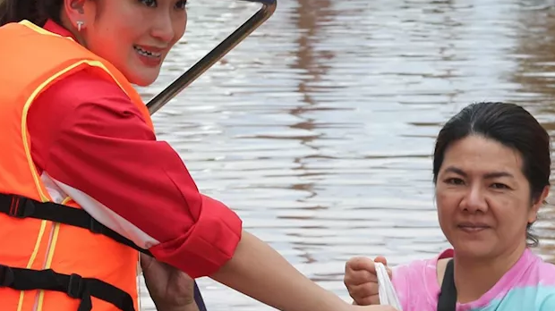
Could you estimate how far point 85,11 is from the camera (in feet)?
10.3

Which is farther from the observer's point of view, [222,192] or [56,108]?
[222,192]

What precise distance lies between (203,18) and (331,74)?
15.2 ft

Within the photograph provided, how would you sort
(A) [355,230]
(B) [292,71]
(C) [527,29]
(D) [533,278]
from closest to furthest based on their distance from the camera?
(D) [533,278]
(A) [355,230]
(B) [292,71]
(C) [527,29]

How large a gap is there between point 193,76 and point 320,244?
13.2ft

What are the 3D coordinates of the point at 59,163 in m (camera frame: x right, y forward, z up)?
(-0.39, 2.90, -0.02)

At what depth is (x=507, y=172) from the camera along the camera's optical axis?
3517mm

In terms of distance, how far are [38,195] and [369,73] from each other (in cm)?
1332

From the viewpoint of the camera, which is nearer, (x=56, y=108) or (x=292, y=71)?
(x=56, y=108)

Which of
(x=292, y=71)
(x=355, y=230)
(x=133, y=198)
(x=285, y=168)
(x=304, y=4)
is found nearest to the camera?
(x=133, y=198)

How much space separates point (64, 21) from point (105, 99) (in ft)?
1.19

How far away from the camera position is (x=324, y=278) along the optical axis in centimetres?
831

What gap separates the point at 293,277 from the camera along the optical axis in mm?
3106

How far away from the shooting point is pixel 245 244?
3.04 meters

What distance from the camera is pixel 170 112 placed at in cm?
1368

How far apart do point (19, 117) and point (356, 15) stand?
1876cm

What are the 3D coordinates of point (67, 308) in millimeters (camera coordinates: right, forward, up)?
(-373, 2889, -273)

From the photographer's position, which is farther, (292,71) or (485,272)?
(292,71)

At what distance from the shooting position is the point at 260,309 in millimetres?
7891

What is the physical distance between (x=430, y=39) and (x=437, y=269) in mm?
15144

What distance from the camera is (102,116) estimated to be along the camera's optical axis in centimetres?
289

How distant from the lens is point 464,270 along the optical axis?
11.7 feet

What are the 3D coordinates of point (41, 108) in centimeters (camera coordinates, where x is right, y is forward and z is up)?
(-42, 291, 8)
